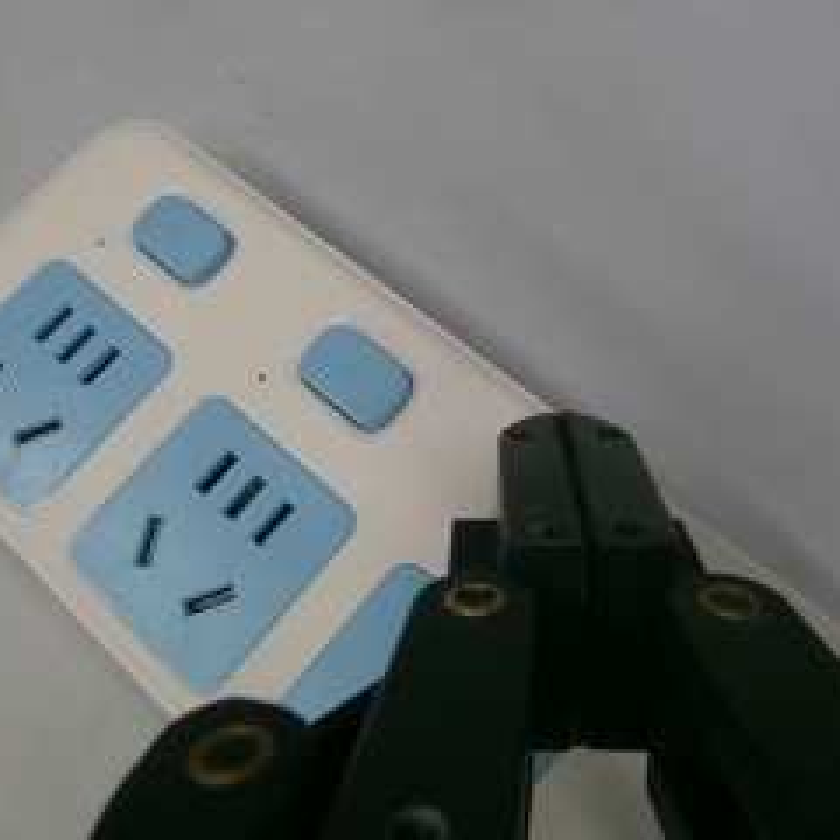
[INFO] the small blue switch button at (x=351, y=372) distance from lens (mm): 118
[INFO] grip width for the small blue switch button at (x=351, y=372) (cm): 1.2
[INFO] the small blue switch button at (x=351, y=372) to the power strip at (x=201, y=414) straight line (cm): 2.5
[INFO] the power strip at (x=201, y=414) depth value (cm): 11.9
